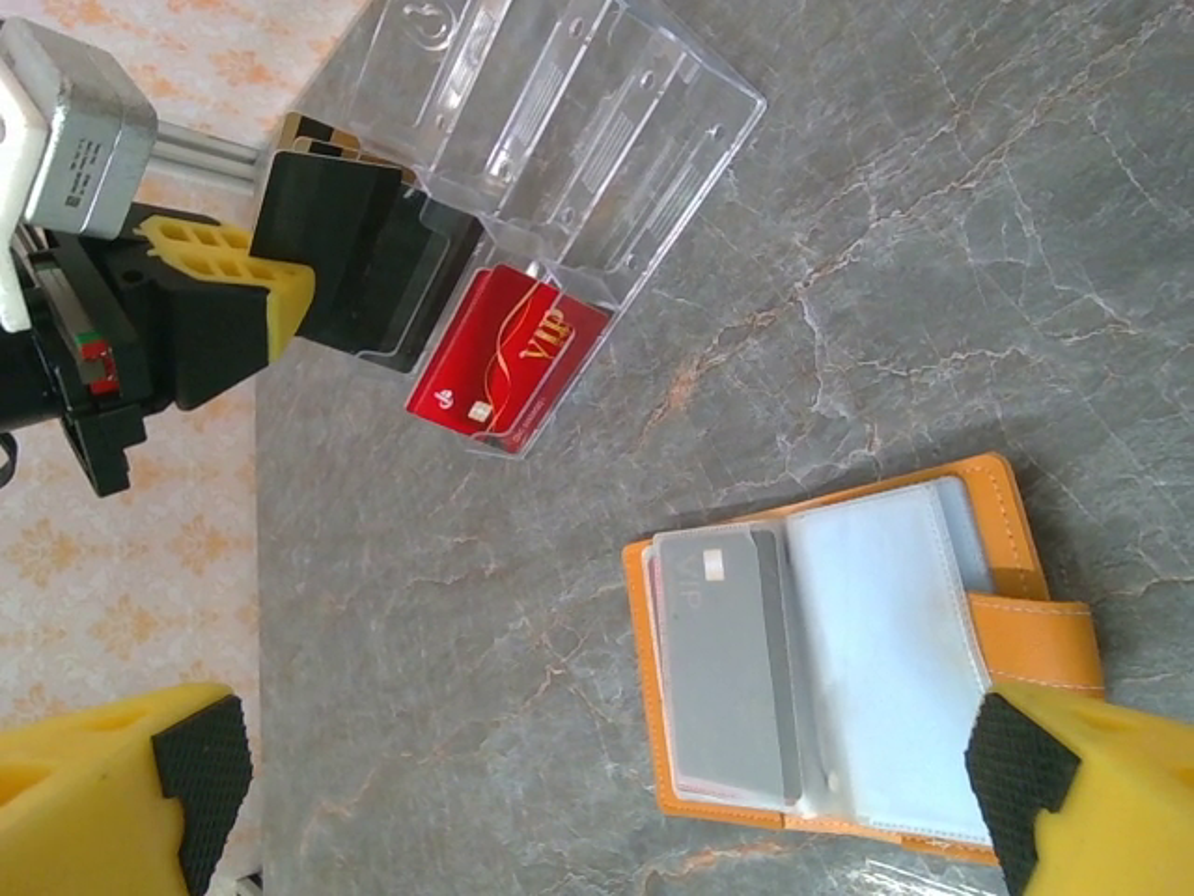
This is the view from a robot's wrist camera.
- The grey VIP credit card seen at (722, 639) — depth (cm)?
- 25.5 cm
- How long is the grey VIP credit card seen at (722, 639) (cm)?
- 9.1 cm
